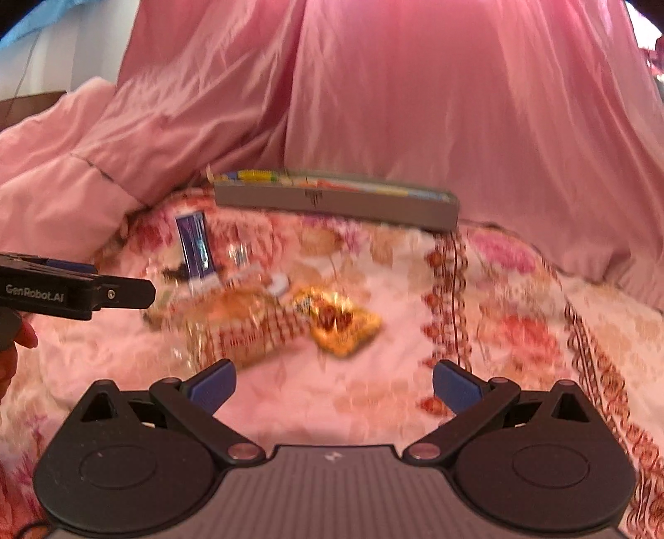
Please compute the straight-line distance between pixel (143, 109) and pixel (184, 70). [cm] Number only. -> 14.6
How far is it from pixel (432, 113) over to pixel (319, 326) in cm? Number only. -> 49.1
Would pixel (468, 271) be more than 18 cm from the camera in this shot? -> Yes.
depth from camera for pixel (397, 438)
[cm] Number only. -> 18.1
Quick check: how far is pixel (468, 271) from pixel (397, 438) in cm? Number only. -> 21.9
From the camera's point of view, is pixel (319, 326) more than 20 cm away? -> Yes.
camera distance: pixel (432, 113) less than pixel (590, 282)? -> No.
